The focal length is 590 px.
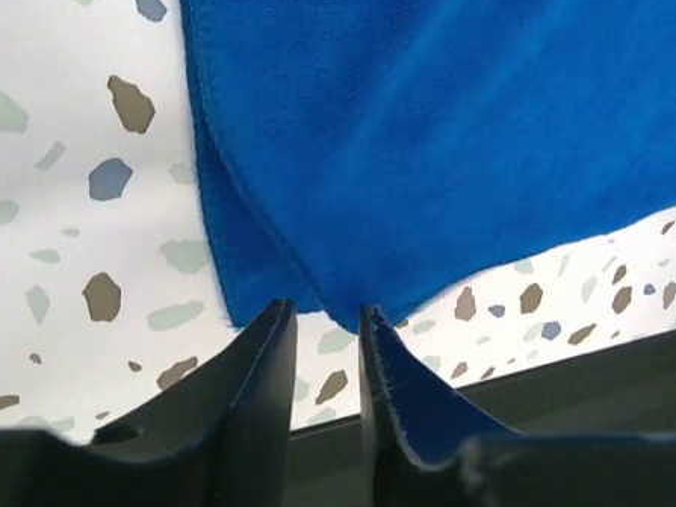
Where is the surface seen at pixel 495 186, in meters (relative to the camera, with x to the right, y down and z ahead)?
(0.068, -0.029, 0.251)

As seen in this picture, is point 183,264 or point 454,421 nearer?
point 454,421

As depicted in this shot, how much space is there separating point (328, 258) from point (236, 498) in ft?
0.499

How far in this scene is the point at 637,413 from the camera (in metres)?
0.398

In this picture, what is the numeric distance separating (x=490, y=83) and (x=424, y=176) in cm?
4.4

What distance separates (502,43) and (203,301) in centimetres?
15.0

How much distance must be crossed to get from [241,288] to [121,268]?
0.044 meters

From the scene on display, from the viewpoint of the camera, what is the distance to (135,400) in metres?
0.241

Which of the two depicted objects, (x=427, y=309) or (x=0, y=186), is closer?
(x=0, y=186)

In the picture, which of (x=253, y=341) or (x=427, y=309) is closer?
(x=253, y=341)

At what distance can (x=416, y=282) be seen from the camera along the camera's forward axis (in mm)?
263

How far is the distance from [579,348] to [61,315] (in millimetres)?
274

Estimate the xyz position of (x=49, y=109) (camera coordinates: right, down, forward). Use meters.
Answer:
(-0.086, -0.043, 0.175)

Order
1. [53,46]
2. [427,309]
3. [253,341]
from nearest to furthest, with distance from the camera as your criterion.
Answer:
[253,341], [53,46], [427,309]

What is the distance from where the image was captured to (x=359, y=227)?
236 millimetres

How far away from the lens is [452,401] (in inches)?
3.39

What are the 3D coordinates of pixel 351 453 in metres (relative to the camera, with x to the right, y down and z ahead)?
(0.007, 0.101, 0.305)

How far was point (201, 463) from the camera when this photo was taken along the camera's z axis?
0.228 ft

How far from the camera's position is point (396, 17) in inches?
7.65

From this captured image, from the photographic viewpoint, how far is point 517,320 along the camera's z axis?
1.008 ft

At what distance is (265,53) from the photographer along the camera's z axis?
0.187 metres

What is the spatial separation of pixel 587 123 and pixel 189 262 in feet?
0.584

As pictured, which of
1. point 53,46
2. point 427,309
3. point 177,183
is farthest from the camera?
point 427,309
